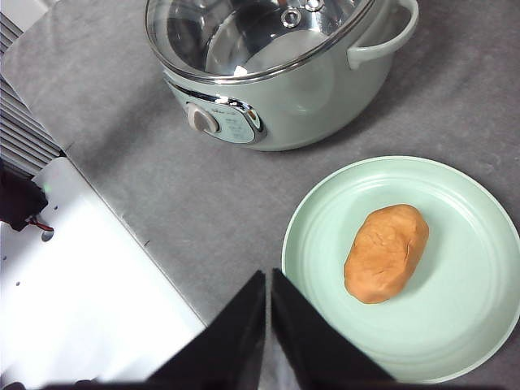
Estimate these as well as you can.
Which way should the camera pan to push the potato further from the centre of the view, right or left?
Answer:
left
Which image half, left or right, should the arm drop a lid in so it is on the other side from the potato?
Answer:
left
